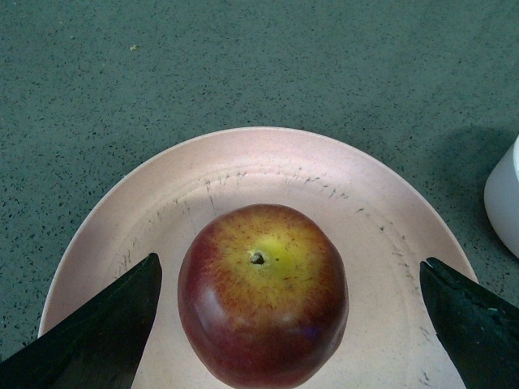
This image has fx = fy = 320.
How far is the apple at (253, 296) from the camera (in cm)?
12.5
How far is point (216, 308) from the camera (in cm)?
11.3
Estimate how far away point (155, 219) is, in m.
0.201
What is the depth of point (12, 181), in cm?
21.3
